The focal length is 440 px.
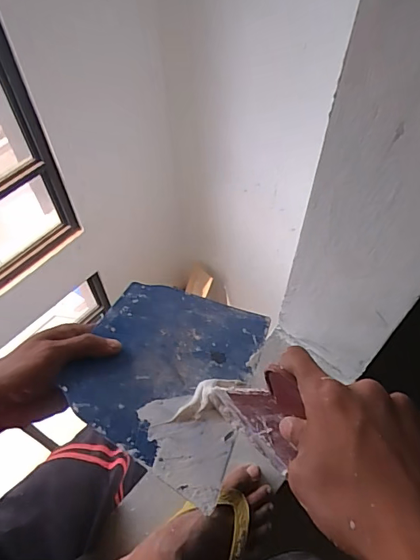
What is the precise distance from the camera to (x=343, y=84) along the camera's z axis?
339 mm

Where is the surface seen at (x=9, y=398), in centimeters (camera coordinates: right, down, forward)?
(-14.9, 8.8, 32.4)

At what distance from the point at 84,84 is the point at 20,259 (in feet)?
3.359

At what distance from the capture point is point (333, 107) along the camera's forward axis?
0.355 m

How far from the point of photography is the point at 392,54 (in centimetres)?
30.0

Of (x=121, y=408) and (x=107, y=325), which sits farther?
(x=107, y=325)

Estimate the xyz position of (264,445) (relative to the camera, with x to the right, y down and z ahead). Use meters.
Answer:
(0.042, 0.127, 0.335)

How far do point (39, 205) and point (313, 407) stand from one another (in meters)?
2.010

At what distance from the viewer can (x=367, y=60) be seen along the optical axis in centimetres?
31.7

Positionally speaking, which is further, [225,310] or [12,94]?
[12,94]

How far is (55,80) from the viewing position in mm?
1185

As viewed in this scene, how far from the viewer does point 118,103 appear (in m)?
1.152

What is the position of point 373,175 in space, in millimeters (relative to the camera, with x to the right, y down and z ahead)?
(139, -89, 371)

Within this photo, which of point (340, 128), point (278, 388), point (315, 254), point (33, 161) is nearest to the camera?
point (278, 388)

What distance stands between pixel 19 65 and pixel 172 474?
1279mm

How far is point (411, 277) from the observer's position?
417 mm

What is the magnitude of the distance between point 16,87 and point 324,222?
1.233 meters

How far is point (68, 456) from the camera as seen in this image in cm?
60.5

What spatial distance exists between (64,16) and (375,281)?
0.873 m

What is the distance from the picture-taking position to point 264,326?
0.451 metres

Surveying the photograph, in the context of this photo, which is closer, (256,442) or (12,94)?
(256,442)

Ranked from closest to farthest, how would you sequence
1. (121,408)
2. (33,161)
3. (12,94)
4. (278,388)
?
(278,388) < (121,408) < (12,94) < (33,161)

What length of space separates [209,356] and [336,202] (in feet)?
0.623
